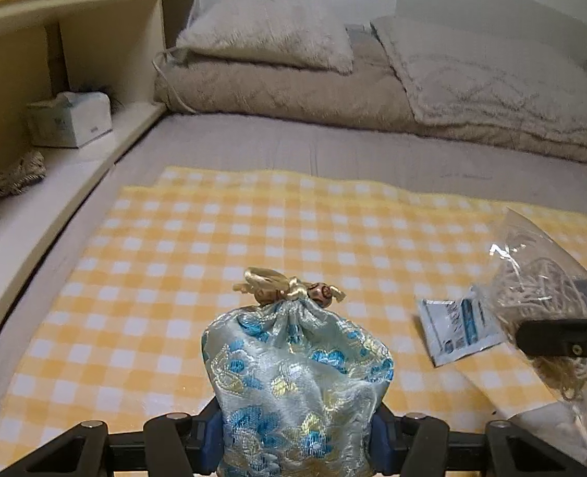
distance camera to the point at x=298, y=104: 0.76 m.
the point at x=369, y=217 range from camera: 0.49 m.
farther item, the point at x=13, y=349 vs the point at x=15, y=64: The point at x=15, y=64.
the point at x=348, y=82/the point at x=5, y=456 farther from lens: The point at x=348, y=82.
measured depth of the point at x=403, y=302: 0.37 m.
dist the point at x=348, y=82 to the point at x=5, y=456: 0.84 m.
